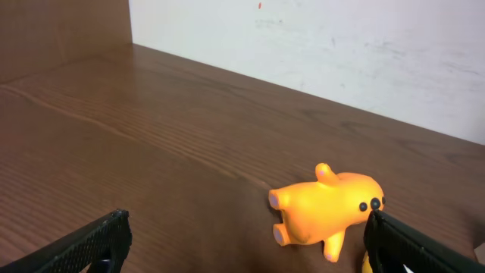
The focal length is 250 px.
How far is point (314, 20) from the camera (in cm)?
52.3
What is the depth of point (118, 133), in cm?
38.0
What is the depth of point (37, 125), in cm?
36.6
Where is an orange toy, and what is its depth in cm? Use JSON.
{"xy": [329, 204], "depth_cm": 24.6}
